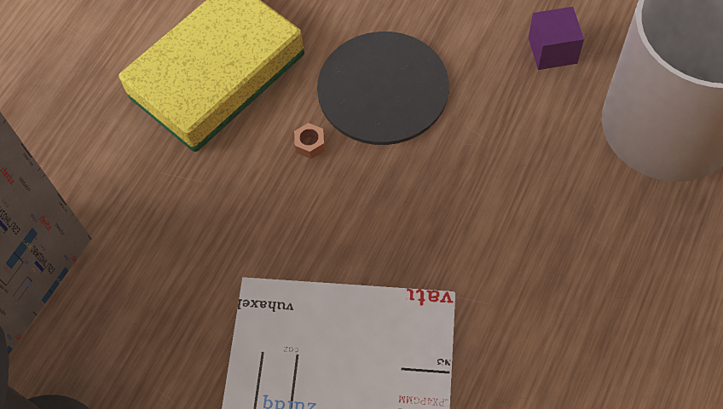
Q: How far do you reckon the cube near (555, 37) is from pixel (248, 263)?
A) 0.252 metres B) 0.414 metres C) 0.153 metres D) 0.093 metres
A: A
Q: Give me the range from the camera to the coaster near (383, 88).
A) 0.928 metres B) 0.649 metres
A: B
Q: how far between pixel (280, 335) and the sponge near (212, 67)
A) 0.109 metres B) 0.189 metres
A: B
